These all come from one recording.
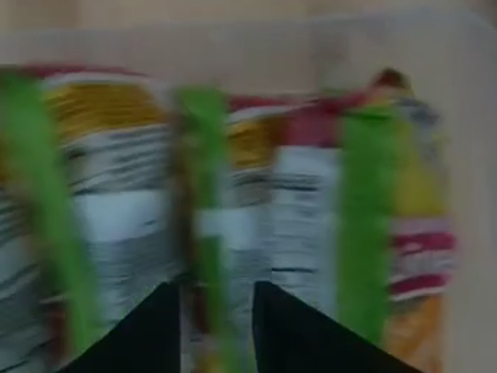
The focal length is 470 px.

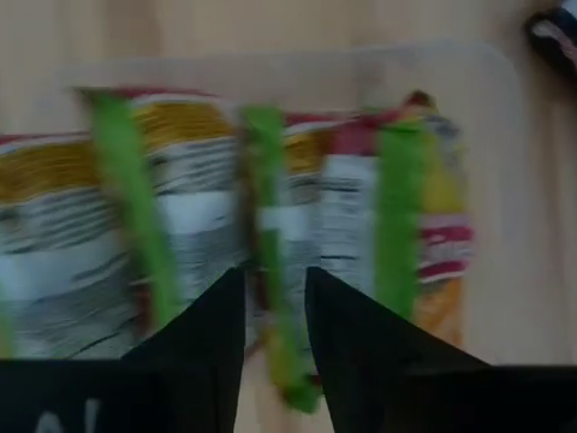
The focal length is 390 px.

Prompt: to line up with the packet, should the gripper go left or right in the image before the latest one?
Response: left

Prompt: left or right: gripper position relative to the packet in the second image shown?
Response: right

